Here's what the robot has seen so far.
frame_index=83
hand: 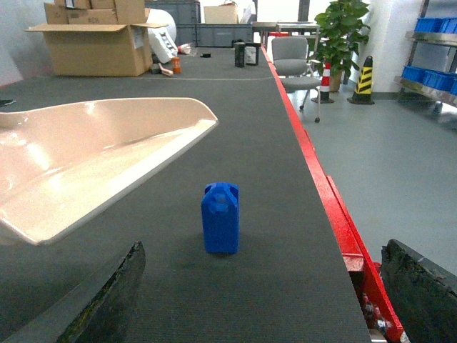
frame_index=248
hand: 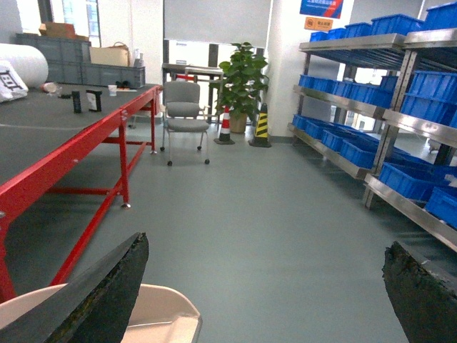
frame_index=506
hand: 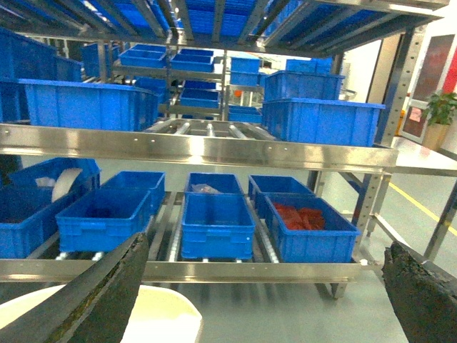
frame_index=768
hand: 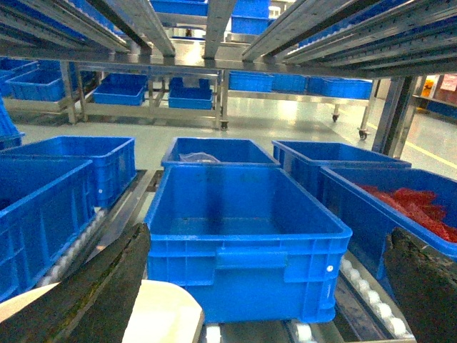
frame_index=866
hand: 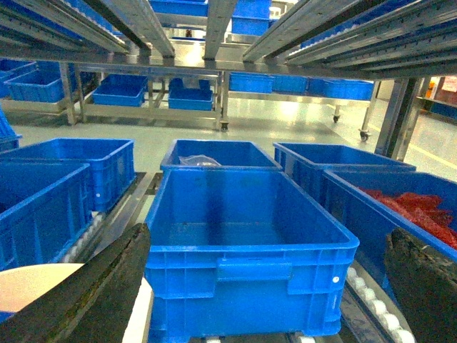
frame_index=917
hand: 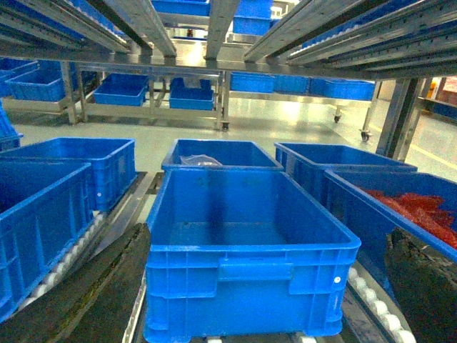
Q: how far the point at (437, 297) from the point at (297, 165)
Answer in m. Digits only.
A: 0.894
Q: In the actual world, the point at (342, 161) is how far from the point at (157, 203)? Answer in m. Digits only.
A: 0.838
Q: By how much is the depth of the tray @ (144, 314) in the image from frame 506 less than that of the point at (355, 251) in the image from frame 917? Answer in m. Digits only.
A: 0.152
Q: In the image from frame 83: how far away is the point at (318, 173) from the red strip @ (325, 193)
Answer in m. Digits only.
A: 0.079
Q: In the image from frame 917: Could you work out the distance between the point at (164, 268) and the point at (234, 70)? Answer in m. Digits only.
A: 0.741
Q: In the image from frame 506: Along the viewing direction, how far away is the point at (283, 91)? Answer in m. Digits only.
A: 1.486
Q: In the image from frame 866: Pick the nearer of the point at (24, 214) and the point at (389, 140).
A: point at (24, 214)
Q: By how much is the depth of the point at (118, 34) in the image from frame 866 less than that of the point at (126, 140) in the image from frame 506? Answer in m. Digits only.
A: 0.259
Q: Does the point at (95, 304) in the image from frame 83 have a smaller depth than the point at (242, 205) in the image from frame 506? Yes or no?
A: Yes
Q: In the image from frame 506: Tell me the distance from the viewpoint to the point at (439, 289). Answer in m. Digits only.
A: 0.074
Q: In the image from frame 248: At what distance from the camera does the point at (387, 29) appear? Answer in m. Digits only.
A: 2.347
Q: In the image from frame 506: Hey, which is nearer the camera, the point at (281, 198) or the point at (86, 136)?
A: point at (86, 136)
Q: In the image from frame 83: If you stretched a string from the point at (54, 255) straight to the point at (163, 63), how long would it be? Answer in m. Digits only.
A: 1.814
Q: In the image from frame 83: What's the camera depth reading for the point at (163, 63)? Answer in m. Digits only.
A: 1.962
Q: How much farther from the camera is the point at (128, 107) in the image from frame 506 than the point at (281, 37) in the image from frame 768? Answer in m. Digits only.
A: 0.364
